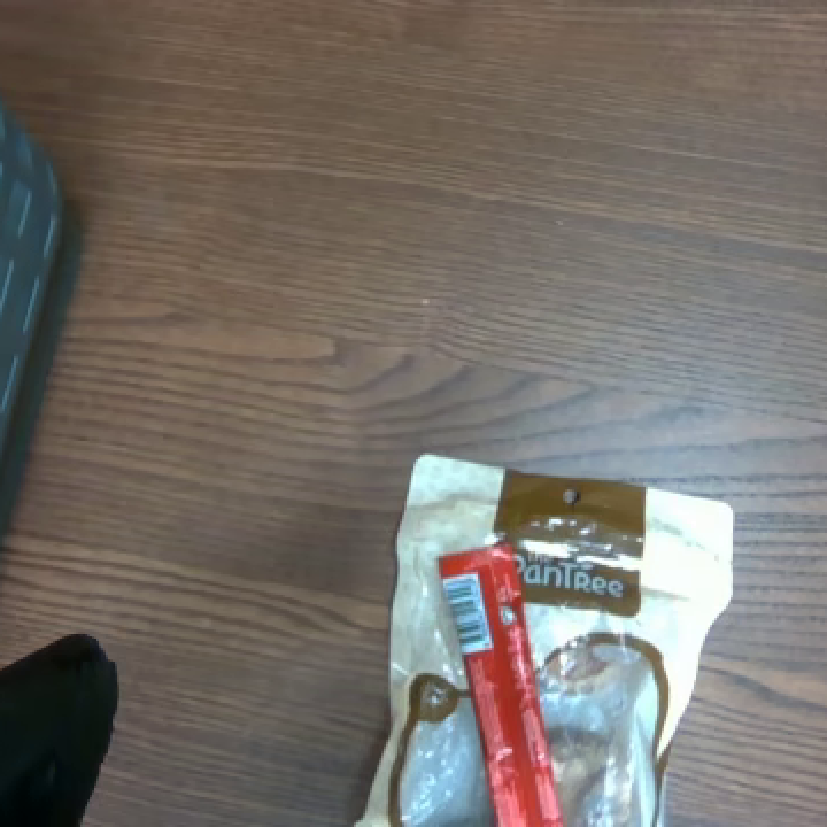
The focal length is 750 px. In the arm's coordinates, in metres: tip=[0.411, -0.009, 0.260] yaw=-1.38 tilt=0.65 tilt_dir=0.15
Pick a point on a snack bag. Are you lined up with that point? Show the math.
Snack bag: pixel (623, 547)
Going straight down, the gripper lands at: (477, 599)
Gap right in the image ~ 0.067 m
Gap up in the image ~ 0.023 m
Image right, in the arm's axes = (cos(yaw), sin(yaw)) = (cos(-1.38), sin(-1.38)) = (0.190, -0.982)
Image up, in the arm's axes = (-sin(yaw), cos(yaw)) = (0.982, 0.190)
Move = gap right * image right + gap up * image up = 0.067 * (0.190, -0.982) + 0.023 * (0.982, 0.190) = (0.035, -0.061) m
New position = tip + move = (0.411, -0.009) + (0.035, -0.061) = (0.446, -0.070) m
Length of the move = sqrt(0.035**2 + (-0.061)**2) = 0.070 m
Lined up (within 0.02 m)? 0.070 >= 0.02, so no
